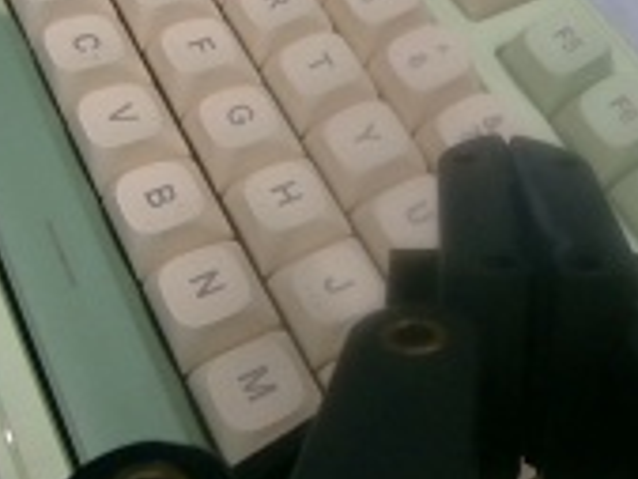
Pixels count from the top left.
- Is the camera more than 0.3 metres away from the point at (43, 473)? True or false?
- false
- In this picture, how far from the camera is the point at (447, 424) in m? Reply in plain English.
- In this image, the depth of the point at (447, 424) is roughly 0.063 metres.
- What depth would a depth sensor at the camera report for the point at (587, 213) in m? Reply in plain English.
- The point at (587, 213) is at a depth of 0.086 metres.
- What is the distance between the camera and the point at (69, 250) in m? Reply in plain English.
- The picture puts the point at (69, 250) at a depth of 0.143 metres.
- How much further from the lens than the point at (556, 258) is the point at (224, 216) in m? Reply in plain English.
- The depth of the point at (224, 216) minus the depth of the point at (556, 258) comes out to 0.074 metres.
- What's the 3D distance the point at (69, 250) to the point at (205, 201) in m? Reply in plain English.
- The direct distance between the point at (69, 250) and the point at (205, 201) works out to 0.023 metres.
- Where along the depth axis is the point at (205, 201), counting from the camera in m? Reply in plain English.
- The point at (205, 201) sits 0.147 metres from the camera.
